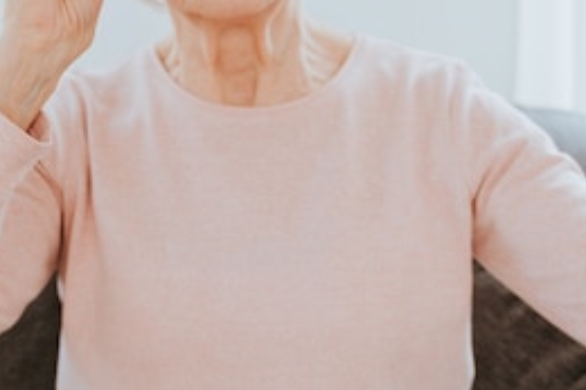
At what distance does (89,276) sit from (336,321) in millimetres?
243

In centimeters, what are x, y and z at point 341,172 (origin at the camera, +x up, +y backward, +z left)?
(2, -131, -5)

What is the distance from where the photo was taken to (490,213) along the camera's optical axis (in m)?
1.29

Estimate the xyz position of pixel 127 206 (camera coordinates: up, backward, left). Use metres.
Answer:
(-0.01, -1.30, 0.16)

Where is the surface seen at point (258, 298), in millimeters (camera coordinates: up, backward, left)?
(-97, -1267, 33)

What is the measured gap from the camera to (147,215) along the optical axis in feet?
4.25

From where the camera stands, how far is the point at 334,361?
4.16 ft

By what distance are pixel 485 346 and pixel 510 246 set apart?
0.22m

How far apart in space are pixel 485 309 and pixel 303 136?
0.31 m

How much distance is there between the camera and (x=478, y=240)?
1318 mm

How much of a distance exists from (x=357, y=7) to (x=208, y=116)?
2.69 ft

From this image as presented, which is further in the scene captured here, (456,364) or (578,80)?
(578,80)

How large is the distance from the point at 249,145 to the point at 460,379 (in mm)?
312

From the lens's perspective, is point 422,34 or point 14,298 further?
point 422,34

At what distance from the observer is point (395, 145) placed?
4.31 ft

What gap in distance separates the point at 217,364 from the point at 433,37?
0.98 m

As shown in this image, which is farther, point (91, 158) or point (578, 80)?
point (578, 80)

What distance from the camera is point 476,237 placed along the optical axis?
1.32 metres

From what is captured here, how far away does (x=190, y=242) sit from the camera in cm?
129

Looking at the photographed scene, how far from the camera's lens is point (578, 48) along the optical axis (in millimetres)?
2058

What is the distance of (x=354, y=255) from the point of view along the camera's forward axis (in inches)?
50.4
